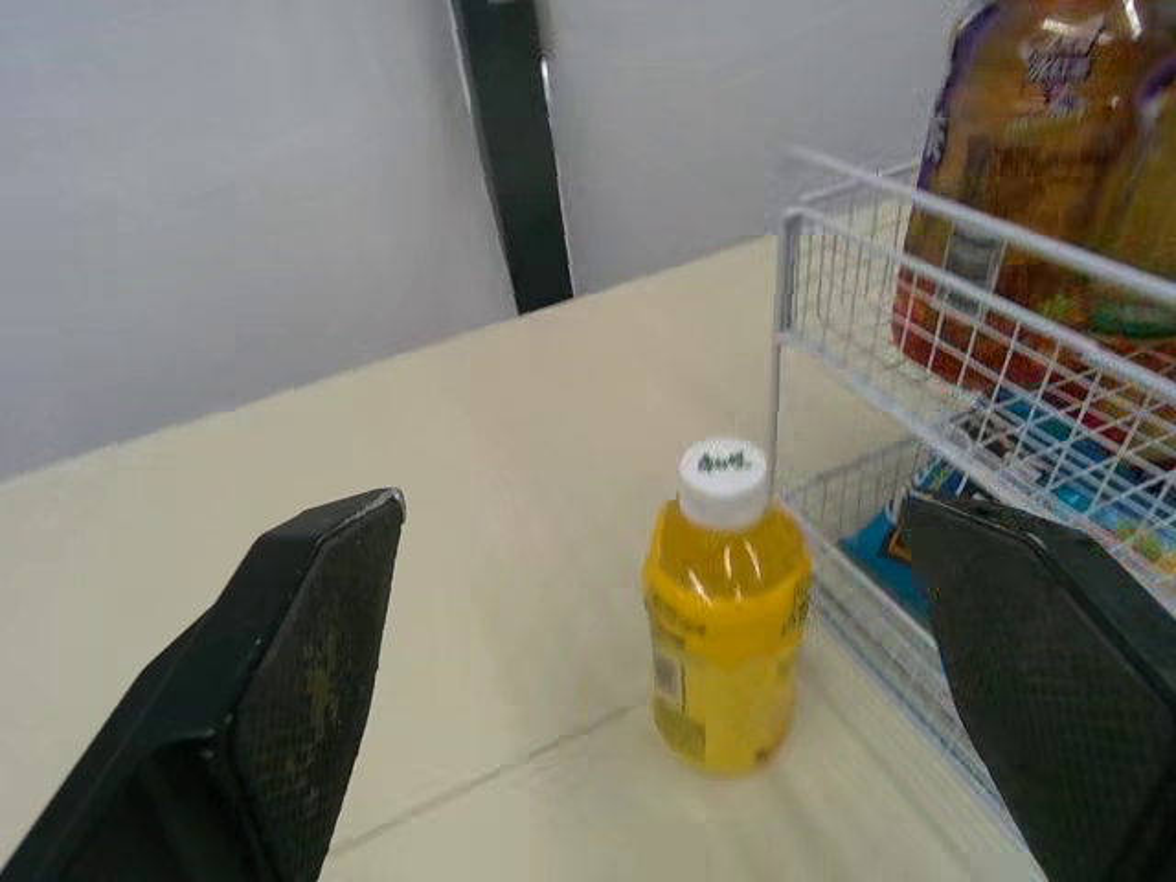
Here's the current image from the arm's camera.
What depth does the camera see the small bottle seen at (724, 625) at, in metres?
about 0.242m
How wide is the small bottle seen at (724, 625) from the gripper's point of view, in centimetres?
about 5.7cm
